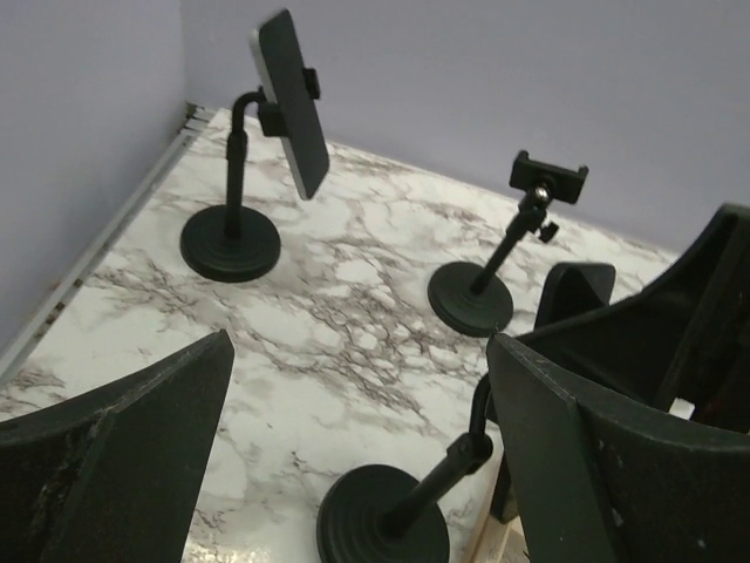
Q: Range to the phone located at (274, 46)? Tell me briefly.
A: Around 34.9 centimeters.
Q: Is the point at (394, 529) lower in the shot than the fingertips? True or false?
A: True.
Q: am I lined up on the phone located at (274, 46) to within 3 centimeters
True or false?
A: False
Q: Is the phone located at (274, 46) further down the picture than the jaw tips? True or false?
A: False.
